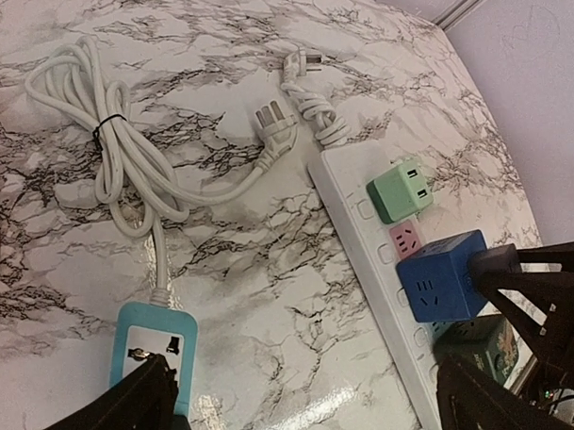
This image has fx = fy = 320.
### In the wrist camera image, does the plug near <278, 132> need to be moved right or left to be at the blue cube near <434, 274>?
right

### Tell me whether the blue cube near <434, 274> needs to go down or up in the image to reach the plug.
up

